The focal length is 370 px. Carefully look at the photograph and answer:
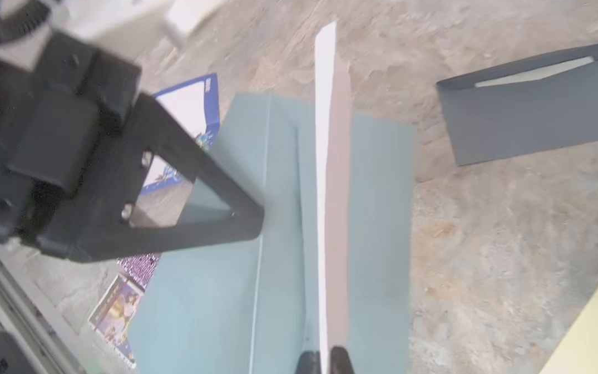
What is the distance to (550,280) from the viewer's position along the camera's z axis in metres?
0.347

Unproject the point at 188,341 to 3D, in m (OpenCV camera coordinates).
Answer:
(-0.051, 0.066, 0.186)

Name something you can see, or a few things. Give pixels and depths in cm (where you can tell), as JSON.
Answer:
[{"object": "white letter paper", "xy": [331, 173]}, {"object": "dark grey envelope", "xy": [554, 108], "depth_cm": 40.1}]

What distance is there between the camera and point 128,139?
0.521ft

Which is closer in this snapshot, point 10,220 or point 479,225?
point 10,220

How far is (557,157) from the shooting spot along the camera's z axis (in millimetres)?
382

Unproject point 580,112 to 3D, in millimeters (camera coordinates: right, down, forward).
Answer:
(312, -77, 390)

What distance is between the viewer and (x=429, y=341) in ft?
1.189

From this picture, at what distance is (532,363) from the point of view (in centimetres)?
33.1

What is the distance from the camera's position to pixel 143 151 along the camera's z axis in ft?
0.535

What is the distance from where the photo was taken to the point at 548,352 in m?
0.330

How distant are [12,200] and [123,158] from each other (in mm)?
38

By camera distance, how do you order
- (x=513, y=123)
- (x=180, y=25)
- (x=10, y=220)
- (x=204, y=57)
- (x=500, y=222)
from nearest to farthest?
1. (x=10, y=220)
2. (x=180, y=25)
3. (x=500, y=222)
4. (x=513, y=123)
5. (x=204, y=57)

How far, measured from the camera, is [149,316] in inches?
7.21

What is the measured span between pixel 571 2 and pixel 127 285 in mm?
635

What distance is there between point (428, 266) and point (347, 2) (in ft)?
1.264

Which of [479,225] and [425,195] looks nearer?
[479,225]

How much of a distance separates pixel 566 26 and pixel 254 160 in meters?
0.456
